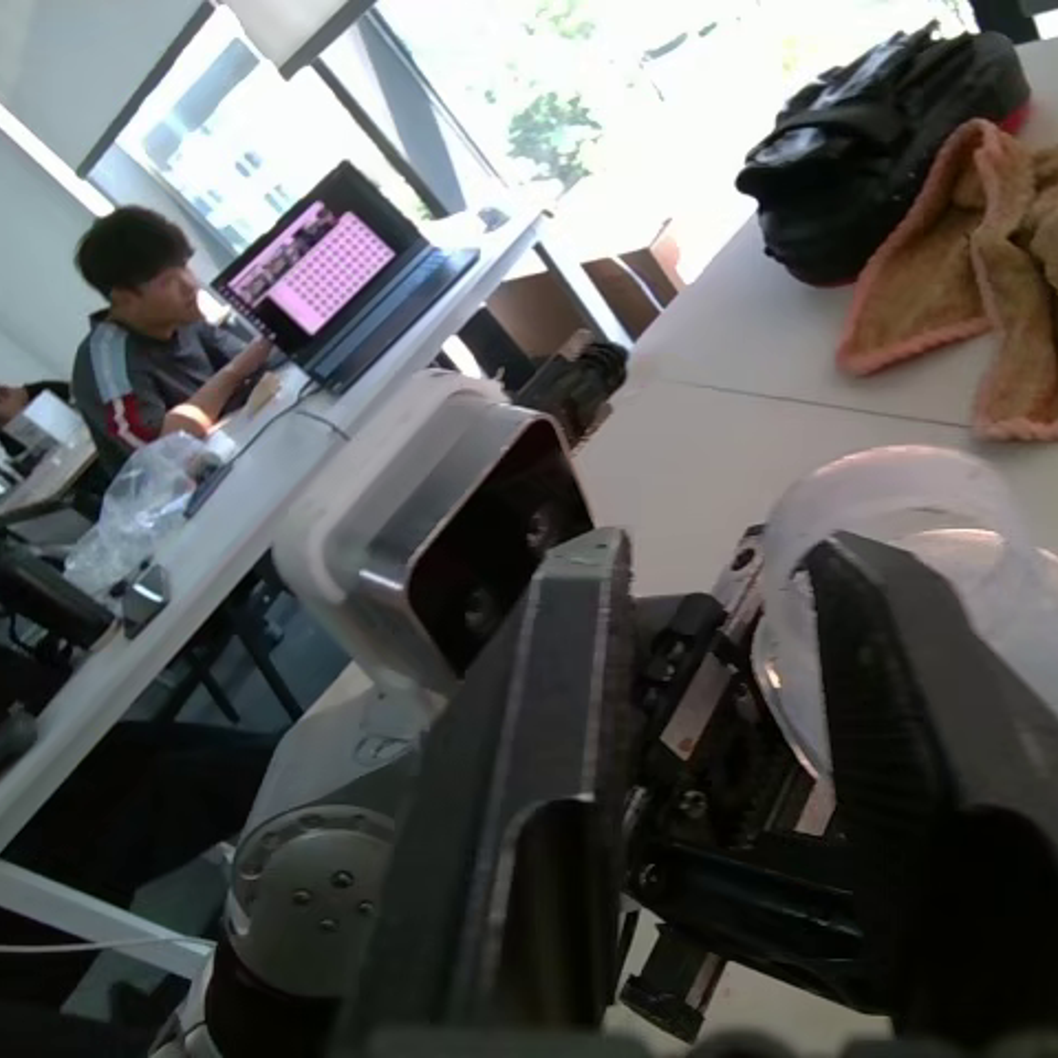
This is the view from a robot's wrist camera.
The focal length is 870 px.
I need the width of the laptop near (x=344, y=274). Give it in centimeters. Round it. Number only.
33
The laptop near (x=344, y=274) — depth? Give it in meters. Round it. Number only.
1.57
